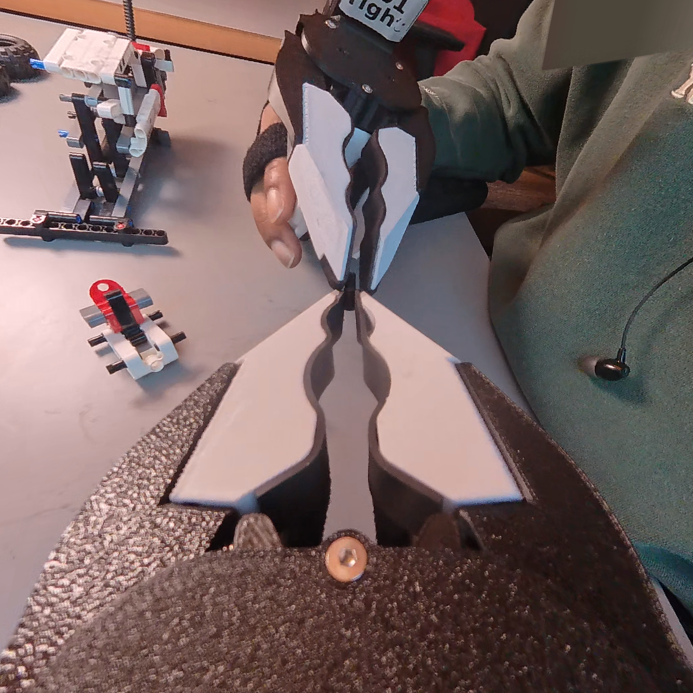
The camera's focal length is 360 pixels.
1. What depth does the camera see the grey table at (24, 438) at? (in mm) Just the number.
173
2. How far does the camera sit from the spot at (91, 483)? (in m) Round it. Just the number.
0.17
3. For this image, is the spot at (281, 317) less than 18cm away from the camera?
nope
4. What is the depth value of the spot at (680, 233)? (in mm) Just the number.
170
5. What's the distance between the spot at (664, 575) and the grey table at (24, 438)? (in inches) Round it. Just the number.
12
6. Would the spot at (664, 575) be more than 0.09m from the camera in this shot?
yep
